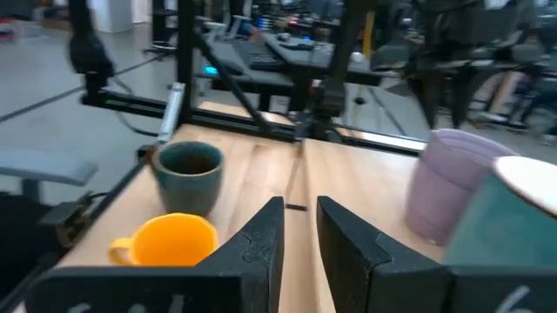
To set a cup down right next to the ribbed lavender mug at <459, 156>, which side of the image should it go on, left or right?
Right.

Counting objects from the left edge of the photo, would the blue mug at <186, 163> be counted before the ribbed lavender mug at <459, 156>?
Yes.

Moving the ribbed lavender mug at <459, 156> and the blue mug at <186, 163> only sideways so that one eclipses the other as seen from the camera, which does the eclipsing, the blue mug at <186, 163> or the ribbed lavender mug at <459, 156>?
The ribbed lavender mug.

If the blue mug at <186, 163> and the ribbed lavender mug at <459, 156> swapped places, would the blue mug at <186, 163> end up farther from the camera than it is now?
No.

